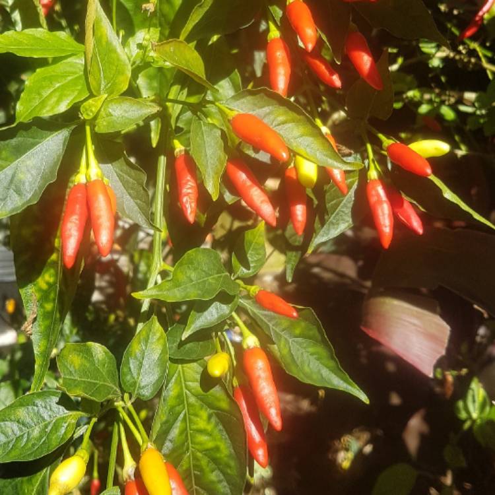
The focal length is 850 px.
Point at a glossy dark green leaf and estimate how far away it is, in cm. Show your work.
Location: (290, 125)
Opposite edges: (241, 91), (352, 169)
Apparent span = √((352 - 241)² + (169 - 91)²) = 136 px
Actual span ≈ 5.3 cm
Distance = focal length × actual span / apparent span = 850 × 5.3 / 136 = 33.1 cm
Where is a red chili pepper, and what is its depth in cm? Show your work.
Location: (74, 223)
Opposite edges: (67, 267), (80, 183)
Apparent span = √((80 - 67)² + (267 - 183)²) = 85 px
Actual span ≈ 3.3 cm
Distance = focal length × actual span / apparent span = 850 × 3.3 / 85 = 33.0 cm
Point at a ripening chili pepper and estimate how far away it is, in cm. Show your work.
Location: (263, 385)
Opposite edges: (251, 348), (278, 431)
Apparent span = √((278 - 251)² + (431 - 348)²) = 87 px
Actual span ≈ 3.7 cm
Distance = focal length × actual span / apparent span = 850 × 3.7 / 87 = 36.1 cm
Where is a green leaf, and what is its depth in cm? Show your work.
Location: (42, 274)
Opposite edges: (40, 387), (48, 187)
Apparent span = √((48 - 40)² + (387 - 187)²) = 200 px
Actual span ≈ 9.0 cm
Distance = focal length × actual span / apparent span = 850 × 9.0 / 200 = 38.2 cm
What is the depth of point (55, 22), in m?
0.43
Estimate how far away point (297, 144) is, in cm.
33.1
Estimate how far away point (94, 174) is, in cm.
32.9
